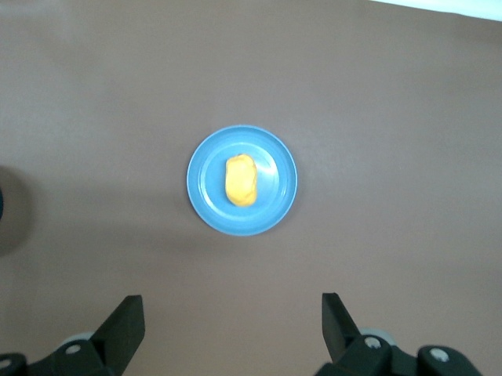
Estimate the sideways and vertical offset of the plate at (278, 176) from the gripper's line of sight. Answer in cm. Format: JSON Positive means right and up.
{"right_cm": 6.1, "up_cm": 3.7}
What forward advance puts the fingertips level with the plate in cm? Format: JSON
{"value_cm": 40.4}
